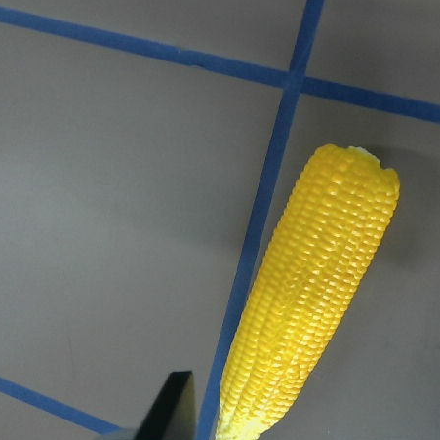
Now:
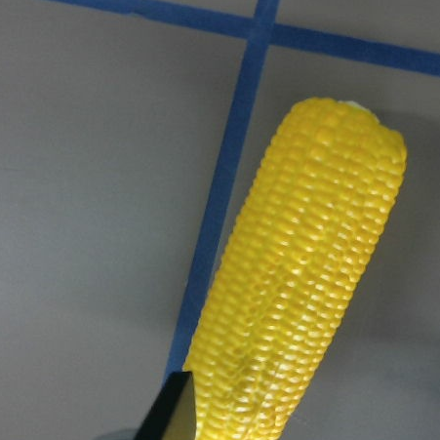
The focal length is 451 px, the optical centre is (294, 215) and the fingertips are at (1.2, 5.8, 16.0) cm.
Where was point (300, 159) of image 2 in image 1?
[320, 193]
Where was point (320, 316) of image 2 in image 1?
[332, 303]
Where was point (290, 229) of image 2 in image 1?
[311, 243]
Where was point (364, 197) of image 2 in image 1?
[365, 221]
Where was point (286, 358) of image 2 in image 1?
[308, 331]
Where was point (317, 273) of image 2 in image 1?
[330, 274]
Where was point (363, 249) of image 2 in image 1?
[364, 256]
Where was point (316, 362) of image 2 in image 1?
[330, 334]
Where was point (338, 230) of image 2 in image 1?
[345, 244]
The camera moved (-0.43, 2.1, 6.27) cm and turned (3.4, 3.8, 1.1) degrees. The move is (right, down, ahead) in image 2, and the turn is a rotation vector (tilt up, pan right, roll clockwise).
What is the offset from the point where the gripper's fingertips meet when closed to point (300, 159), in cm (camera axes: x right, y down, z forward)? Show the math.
In image 1: (320, 193)
Lens distortion: small
Without the rotation = (320, 193) rotated by (-3.4, -3.8, -1.1) degrees = (290, 220)
Parallax in y = 220 - 159 = 61 px
Pixels from centre = 220 - 215 = 5 px
Depth = (focal length × move down - pixels from centre × move ahead) / parallax = (451 × 2.1 - 5 × 6.27) / 61 = (947.1 - 31.35) / 61 = 915.75 / 61 = 15.0 cm
Right of the camera = (x - centre x) × depth / focal length = (300 - 294) × 15.0 / 451 = 0.2 cm
Down from the camera = (y - centre y) × depth / focal length = (159 - 215) × 15.0 / 451 = -1.9 cm
Offset = (right, down, depth) - fingertips = (0.2, -1.9, 15.0) - (1.2, 5.8, 16.0) = (-1.0, -7.7, -1.0) cm
Between the fingers? no
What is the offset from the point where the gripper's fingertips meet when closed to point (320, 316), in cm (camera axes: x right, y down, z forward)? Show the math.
In image 1: (332, 303)
Lens distortion: small
Without the rotation = (332, 303) rotated by (-3.4, -3.8, -1.1) degrees = (304, 330)
Parallax in x = 304 - 320 = -16 px
Pixels from centre = 304 - 294 = 10 px
Depth = (focal length × move right - pixels from centre × move ahead) / parallax = (451 × (-0.43) - 10 × 6.27) / (-16) = (-193.93 - 62.7) / (-16) = -256.63 / (-16) = 16.0 cm
Right of the camera = (x - centre x) × depth / focal length = (320 - 294) × 16.0 / 451 = 0.9 cm
Down from the camera = (y - centre y) × depth / focal length = (316 - 215) × 16.0 / 451 = 3.6 cm
Offset = (right, down, depth) - fingertips = (0.9, 3.6, 16.0) - (1.2, 5.8, 16.0) = (-0.3, -2.2, 0.0) cm
Between the fingers? no
